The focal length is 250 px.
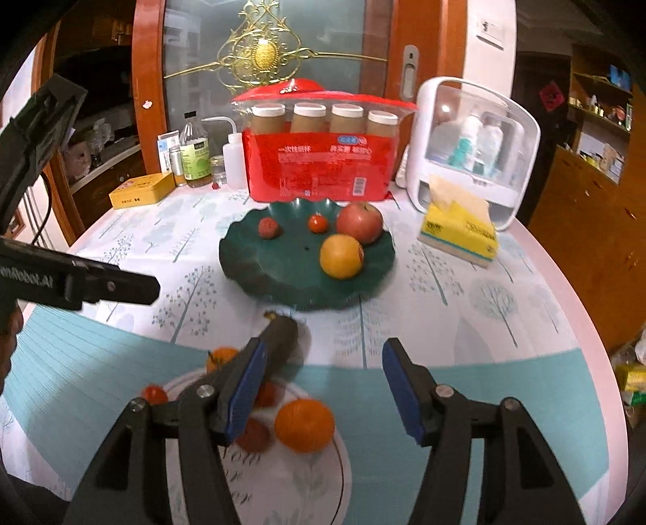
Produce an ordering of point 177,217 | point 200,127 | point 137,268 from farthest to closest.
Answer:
1. point 200,127
2. point 177,217
3. point 137,268

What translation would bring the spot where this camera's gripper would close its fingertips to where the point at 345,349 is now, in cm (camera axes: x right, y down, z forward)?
(2.1, 3.6, 11.4)

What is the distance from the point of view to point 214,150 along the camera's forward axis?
1.732 ft

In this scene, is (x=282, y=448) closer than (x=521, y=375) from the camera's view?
Yes

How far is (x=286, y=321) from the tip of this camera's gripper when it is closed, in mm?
100

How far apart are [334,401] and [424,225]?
11.82 inches

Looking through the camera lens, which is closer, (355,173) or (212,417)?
(212,417)

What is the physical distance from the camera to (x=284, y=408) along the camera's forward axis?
0.549 feet

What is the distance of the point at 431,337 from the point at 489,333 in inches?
3.47

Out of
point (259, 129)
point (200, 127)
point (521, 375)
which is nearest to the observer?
point (521, 375)

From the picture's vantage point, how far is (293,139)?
14.31 inches

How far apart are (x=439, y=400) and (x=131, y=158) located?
6.251 ft

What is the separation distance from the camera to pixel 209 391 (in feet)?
0.241

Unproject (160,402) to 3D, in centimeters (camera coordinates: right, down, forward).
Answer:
(-14.3, 10.9, 16.1)

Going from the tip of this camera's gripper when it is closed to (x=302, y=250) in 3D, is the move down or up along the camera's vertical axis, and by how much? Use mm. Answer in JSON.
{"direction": "up", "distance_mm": 75}

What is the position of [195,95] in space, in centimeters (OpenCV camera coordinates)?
(-34.9, -49.6, 46.4)

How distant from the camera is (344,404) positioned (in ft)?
0.656

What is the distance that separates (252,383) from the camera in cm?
9.2

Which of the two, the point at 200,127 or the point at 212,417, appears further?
the point at 200,127

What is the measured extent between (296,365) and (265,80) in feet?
2.050

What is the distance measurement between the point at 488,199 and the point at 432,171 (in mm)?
131

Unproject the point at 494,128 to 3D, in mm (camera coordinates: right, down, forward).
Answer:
(375, -328, 369)

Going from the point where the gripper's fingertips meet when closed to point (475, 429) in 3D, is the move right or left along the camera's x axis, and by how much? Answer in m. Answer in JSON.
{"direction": "right", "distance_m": 0.050}

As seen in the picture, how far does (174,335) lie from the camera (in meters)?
0.238

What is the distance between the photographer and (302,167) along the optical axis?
0.408 metres

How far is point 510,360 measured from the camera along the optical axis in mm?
226

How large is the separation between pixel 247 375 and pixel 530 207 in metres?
2.779
